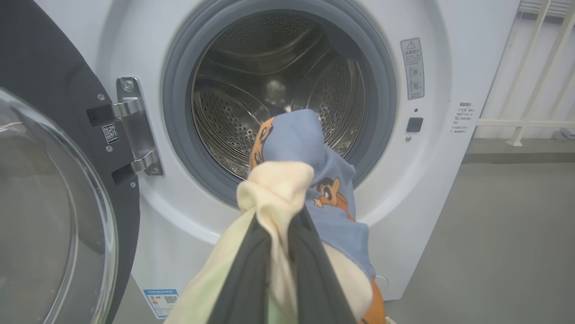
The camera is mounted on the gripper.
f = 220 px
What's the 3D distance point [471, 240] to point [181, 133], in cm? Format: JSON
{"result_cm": 96.3}
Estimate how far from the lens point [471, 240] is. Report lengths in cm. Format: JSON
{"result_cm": 75.6}
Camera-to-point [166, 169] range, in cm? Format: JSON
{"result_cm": 33.3}
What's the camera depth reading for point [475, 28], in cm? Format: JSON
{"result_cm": 26.3}
